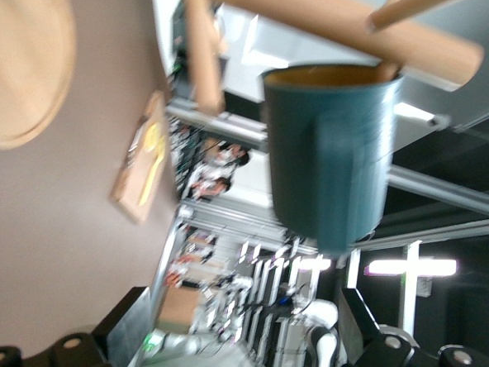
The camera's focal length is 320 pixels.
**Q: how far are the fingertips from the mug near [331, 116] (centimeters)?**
9.9cm

